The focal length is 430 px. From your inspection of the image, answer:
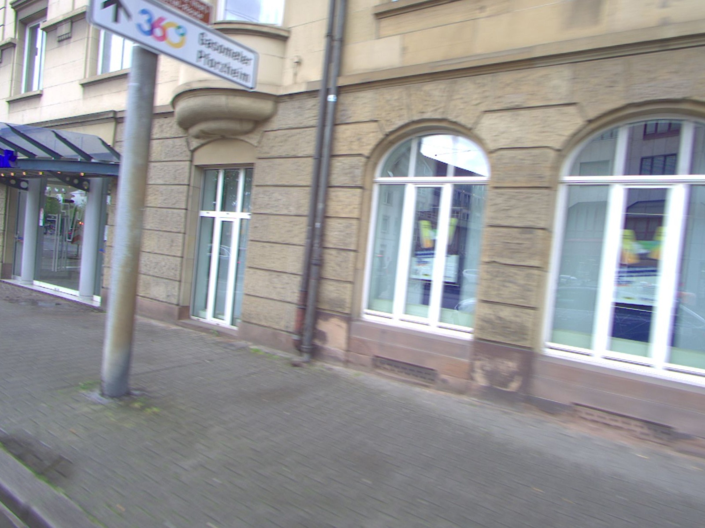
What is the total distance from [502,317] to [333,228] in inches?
93.4

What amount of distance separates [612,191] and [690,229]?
78 cm

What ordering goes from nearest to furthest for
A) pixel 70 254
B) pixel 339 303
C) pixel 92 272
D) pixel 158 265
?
pixel 339 303, pixel 158 265, pixel 92 272, pixel 70 254

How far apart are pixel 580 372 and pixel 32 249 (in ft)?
39.5

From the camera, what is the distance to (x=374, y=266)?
563cm

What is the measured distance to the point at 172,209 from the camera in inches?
295

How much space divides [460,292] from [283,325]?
7.97 feet

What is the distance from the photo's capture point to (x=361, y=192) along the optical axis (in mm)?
5404

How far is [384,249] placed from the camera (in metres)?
5.90

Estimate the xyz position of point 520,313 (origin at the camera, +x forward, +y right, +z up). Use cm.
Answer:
(429, 169, -48)

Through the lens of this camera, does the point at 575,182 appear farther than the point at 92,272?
No

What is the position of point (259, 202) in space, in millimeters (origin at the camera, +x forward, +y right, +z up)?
(6327, -1327, 848)

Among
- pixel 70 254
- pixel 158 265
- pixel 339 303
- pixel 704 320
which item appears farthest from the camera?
pixel 70 254

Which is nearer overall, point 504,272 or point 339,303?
point 504,272

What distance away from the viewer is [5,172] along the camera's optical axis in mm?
9645

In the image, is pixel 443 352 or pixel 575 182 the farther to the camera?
pixel 443 352

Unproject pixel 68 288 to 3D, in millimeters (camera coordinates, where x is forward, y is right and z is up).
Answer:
(10895, -6922, -596)

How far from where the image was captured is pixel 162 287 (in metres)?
7.56

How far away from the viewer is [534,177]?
168 inches

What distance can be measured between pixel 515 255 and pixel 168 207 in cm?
579

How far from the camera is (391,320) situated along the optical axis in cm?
532

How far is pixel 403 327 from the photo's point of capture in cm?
520

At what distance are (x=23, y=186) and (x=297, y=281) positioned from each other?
982cm
